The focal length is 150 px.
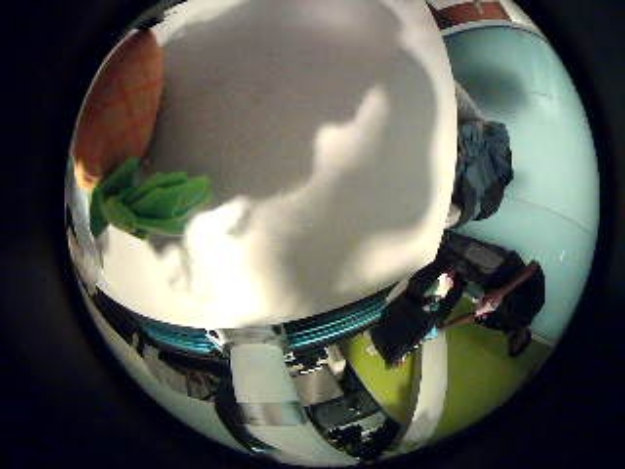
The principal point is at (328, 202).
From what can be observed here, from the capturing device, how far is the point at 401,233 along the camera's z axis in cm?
18.4

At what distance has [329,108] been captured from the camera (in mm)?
108

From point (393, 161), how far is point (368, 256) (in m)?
0.114

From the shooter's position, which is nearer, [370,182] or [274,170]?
[274,170]

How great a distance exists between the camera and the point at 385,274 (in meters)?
0.193

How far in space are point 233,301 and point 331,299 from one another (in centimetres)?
11.2

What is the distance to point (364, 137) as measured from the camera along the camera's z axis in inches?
5.03

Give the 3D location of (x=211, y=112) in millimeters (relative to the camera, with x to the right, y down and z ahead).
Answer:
(-83, -60, 74)

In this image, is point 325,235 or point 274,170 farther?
point 325,235

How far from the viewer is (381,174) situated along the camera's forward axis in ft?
0.478

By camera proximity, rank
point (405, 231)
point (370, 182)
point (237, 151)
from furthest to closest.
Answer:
point (405, 231)
point (370, 182)
point (237, 151)

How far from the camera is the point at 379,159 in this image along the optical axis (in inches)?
5.53

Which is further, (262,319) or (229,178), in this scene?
(262,319)

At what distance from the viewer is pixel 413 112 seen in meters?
0.147

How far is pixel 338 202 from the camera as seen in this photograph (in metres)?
0.132

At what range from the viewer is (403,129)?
146 mm

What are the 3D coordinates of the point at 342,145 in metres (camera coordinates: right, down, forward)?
(0.010, -0.045, 0.121)

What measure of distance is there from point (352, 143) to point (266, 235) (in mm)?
107

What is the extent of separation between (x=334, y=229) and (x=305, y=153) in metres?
0.073

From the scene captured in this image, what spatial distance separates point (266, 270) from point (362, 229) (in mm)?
102

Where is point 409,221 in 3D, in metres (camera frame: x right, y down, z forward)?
(0.106, 0.031, 0.186)

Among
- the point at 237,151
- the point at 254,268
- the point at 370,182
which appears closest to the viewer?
the point at 237,151

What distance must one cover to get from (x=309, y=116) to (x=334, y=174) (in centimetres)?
5.2
